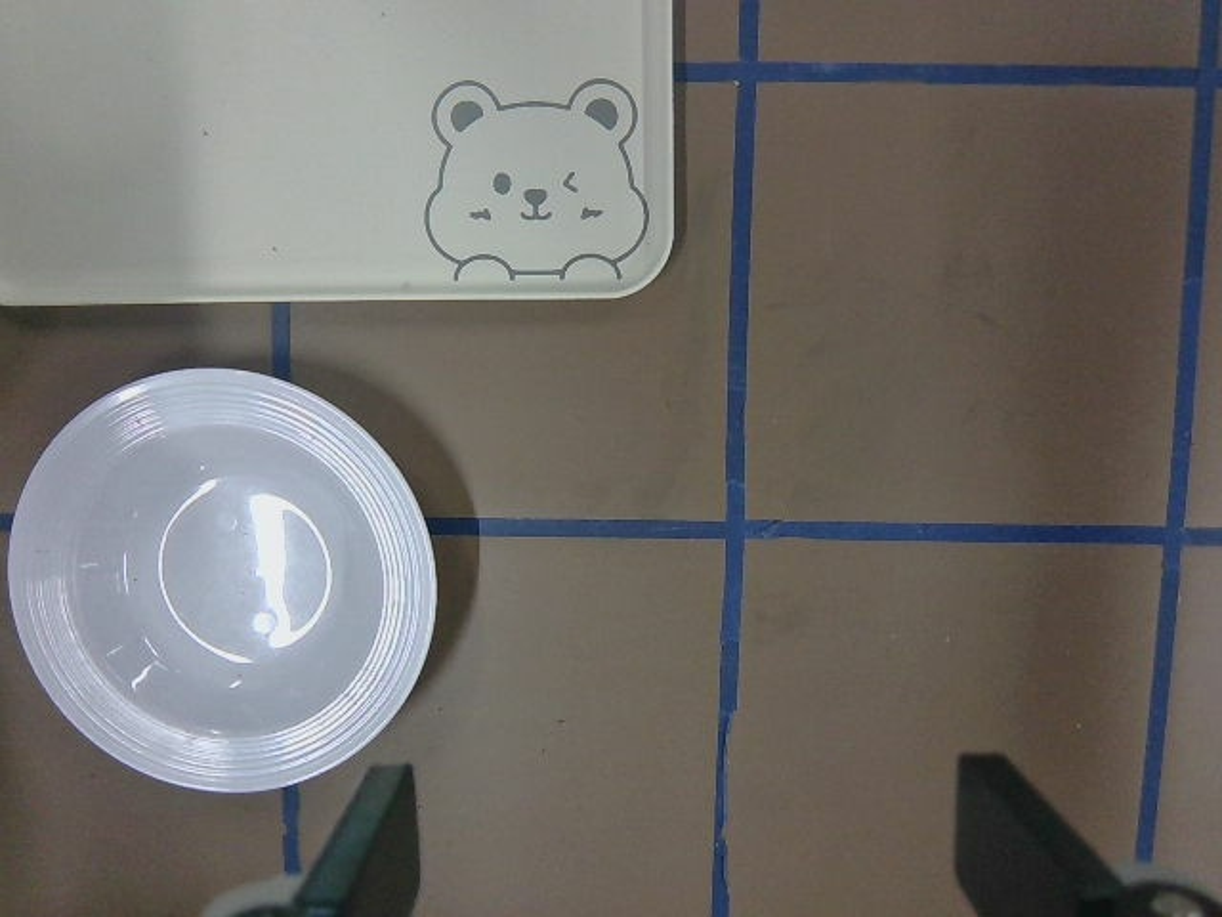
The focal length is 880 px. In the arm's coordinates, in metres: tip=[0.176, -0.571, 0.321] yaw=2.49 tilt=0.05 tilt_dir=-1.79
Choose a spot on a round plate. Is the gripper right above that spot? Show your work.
Round plate: pixel (222, 577)
Spot straight below the gripper: (652, 537)
Error right in the picture ≈ -0.236 m
Error up in the picture ≈ -0.018 m
Picture right, in the arm's axes = (cos(yaw), sin(yaw)) = (cos(2.49), sin(2.49)) = (-0.795, 0.606)
Picture up, in the arm's axes = (-sin(yaw), cos(yaw)) = (-0.606, -0.795)
Move = error right × picture right + error up × picture up = -0.236 × (-0.795, 0.606) + (-0.018) × (-0.606, -0.795) = (0.199, -0.129) m
Target = tip + move = (0.176, -0.571) + (0.199, -0.129) = (0.375, -0.700) m
Length of the move = √(0.199² + (-0.129)²) = 0.237 m
Lined up (within 0.02 m)? 0.237 ≥ 0.02, so no
